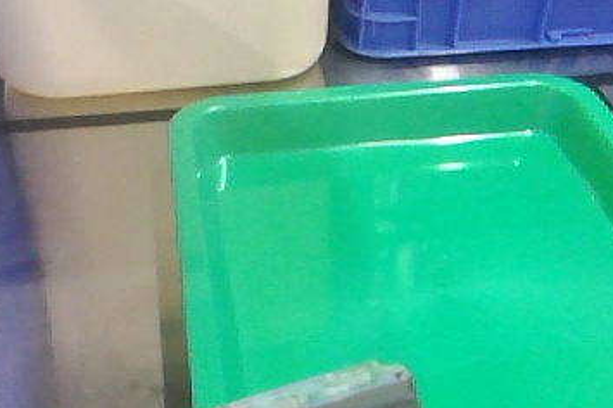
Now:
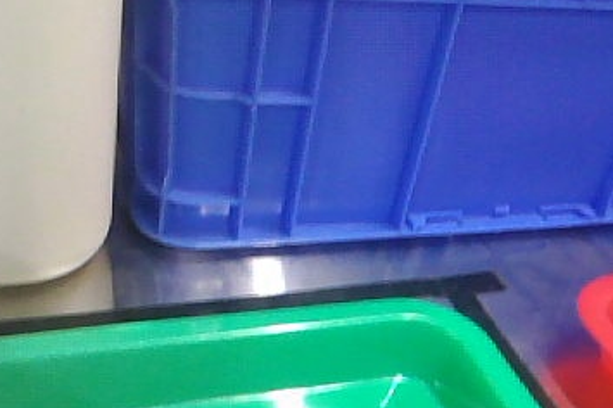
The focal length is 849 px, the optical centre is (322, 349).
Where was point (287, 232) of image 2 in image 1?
[451, 45]
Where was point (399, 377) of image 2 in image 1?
[530, 131]
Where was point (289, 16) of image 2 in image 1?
out of view
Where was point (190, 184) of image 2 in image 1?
[381, 7]
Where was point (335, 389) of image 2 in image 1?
[484, 138]
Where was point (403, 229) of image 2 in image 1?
[543, 42]
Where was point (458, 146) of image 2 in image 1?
out of view
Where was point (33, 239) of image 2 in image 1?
[278, 44]
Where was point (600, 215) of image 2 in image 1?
out of view
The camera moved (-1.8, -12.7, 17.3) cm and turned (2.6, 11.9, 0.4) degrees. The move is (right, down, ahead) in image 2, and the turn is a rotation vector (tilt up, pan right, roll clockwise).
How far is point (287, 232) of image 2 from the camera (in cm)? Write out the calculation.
Same point in image 1: (451, 45)
Lens distortion: small
Without the rotation = (451, 45) rotated by (-2.6, -11.9, -0.4) degrees = (271, 90)
Shift in y = 90 - 232 = -142 px
Pixels from centre = 90 - 349 = -259 px
Depth = (focal length * move down - pixels from centre * move ahead) / shift = (849 * (-12.7) - (-259) * 17.3) / (-142) = (-10782.3 - (-4480.7)) / (-142) = -6301.6 / (-142) = 44.4 cm
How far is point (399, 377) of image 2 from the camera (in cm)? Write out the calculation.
Same point in image 1: (530, 131)
Lens distortion: small
Without the rotation = (530, 131) rotated by (-2.6, -11.9, -0.4) degrees = (347, 176)
Shift in y = 176 - 377 = -201 px
Pixels from centre = 176 - 349 = -173 px
Depth = (focal length * move down - pixels from centre * move ahead) / shift = (849 * (-12.7) - (-173) * 17.3) / (-201) = (-10782.3 - (-2992.9)) / (-201) = -7789.4 / (-201) = 38.8 cm
